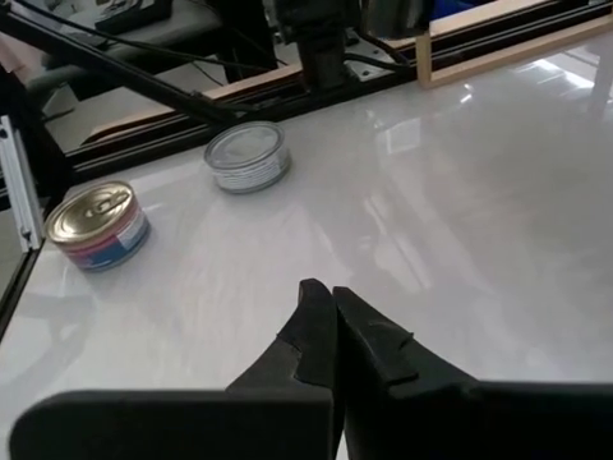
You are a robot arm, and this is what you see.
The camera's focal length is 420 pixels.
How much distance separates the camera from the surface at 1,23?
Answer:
It's about 39.2 cm away.
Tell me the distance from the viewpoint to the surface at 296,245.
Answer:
Its depth is about 33.8 cm.
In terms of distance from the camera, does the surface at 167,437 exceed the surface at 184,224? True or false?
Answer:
False.
